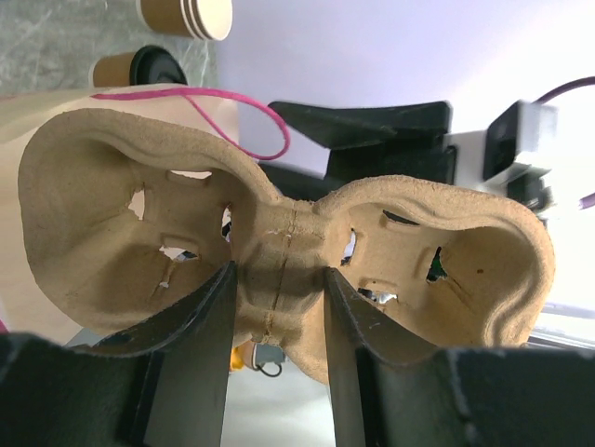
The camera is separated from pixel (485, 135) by 25 centimeters.
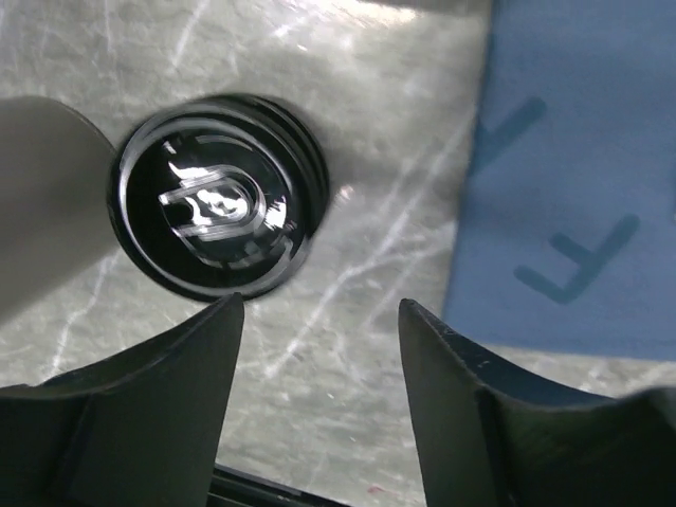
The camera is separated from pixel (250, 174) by 18 centimeters.
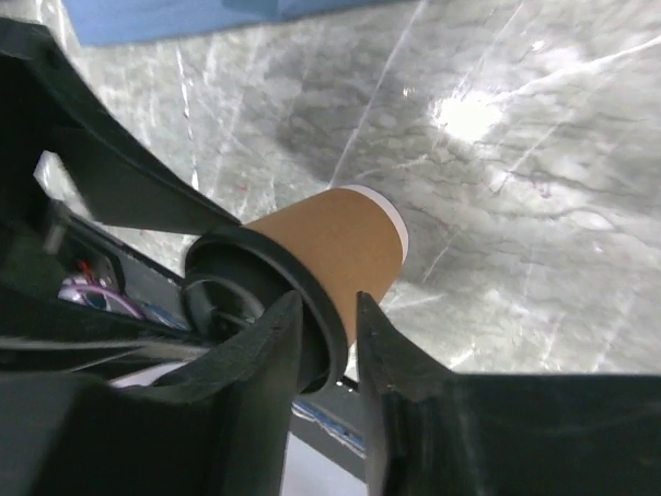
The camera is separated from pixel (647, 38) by 14 centimeters.
